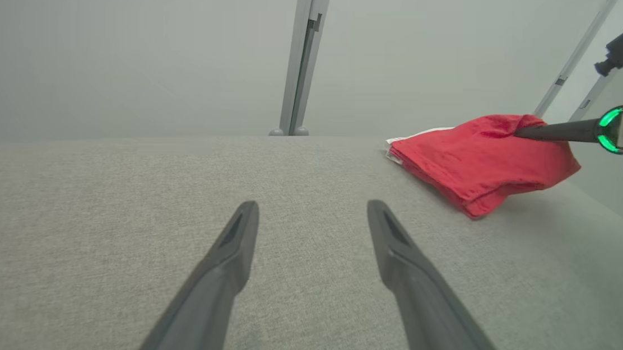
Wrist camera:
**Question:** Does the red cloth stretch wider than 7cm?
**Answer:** yes

